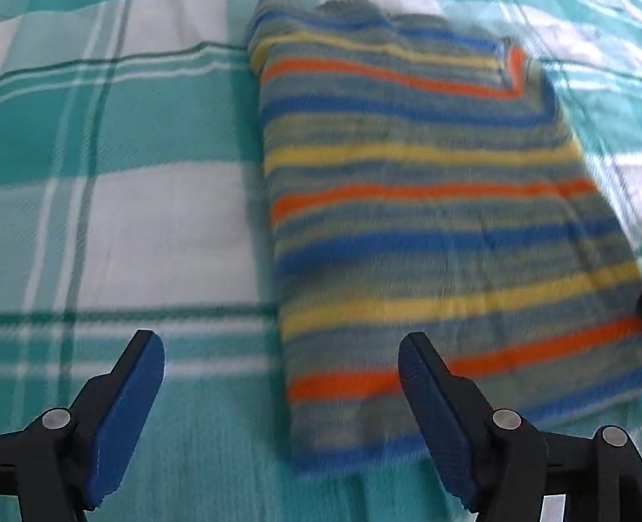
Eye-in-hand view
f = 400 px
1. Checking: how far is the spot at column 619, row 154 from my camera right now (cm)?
24.2 centimetres
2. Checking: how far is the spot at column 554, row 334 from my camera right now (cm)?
15.5 centimetres
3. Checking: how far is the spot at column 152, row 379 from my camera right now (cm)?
9.8 centimetres
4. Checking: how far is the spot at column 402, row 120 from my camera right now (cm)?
19.1 centimetres
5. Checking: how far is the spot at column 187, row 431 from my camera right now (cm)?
12.9 centimetres
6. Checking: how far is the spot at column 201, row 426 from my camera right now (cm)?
13.1 centimetres
